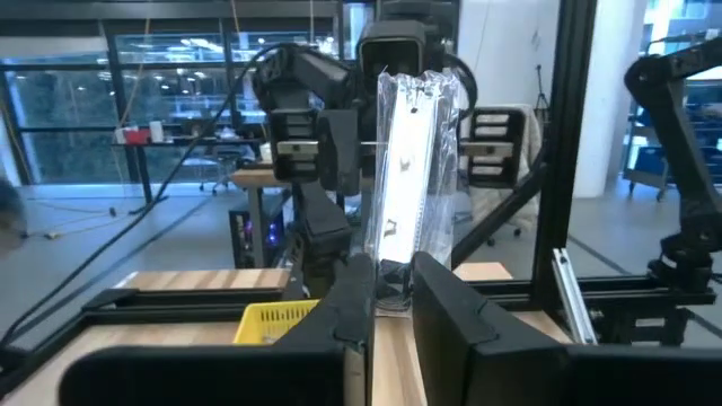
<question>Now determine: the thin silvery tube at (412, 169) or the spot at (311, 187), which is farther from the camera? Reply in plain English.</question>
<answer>The spot at (311, 187) is deeper.</answer>
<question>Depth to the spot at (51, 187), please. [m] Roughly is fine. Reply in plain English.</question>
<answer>I'd estimate 4.25m.</answer>
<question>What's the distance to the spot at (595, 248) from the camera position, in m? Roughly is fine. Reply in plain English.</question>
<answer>I'd say 2.72m.</answer>
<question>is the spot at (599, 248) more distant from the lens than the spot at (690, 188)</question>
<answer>Yes.</answer>
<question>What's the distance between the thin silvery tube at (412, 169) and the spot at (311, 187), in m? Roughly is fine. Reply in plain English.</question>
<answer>Somewhere around 0.46m.</answer>
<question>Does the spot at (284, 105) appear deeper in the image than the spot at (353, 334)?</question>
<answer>Yes.</answer>
